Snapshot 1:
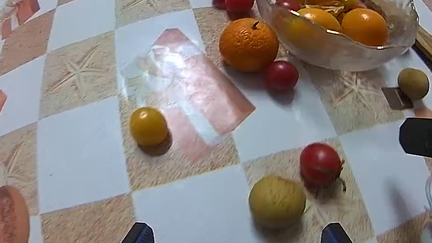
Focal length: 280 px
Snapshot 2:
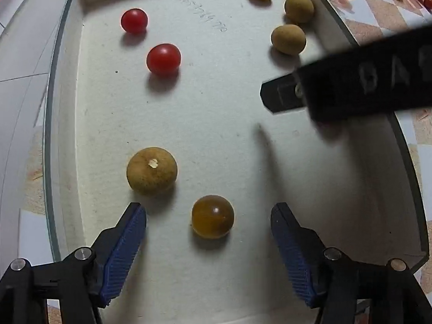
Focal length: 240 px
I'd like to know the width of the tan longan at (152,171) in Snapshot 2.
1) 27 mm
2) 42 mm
1
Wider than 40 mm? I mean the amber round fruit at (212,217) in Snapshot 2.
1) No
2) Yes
1
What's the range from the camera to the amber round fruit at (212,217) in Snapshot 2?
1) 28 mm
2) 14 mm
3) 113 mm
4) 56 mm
3
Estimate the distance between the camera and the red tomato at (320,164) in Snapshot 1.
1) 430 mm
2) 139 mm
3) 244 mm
2
